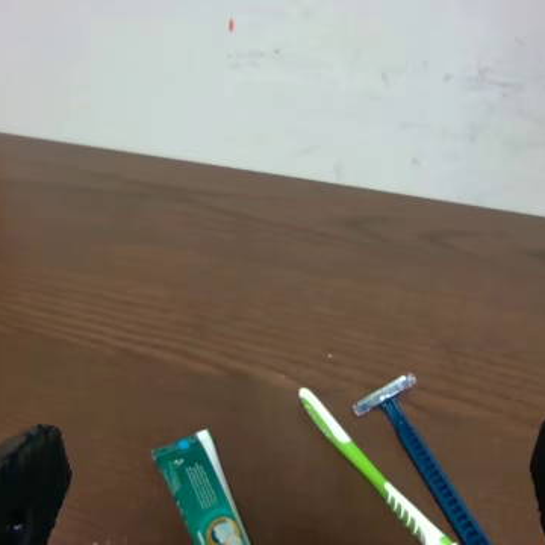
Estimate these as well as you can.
To swap the green toothpaste tube at (188, 462) and the green toothbrush at (414, 520), which way should someone at the camera slide the green toothbrush at (414, 520), left or right?
left

Which direction, right or left, would the green toothbrush at (414, 520) travel in this view if relocated to the gripper's other side?
left

